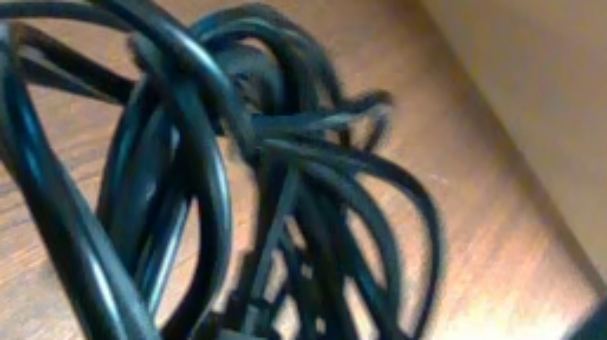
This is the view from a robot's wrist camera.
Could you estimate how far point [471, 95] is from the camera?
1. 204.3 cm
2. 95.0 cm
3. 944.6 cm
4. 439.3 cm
2. 95.0 cm
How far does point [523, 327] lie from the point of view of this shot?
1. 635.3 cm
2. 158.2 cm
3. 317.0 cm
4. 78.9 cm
4. 78.9 cm
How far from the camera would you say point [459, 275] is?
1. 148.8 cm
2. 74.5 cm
2. 74.5 cm
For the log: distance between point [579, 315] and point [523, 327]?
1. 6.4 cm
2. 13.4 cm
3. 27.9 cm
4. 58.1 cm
2. 13.4 cm
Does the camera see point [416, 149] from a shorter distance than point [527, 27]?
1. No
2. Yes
2. Yes
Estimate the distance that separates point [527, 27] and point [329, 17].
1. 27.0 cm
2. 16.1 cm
1. 27.0 cm
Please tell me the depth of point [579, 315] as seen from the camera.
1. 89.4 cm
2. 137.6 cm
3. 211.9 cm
1. 89.4 cm
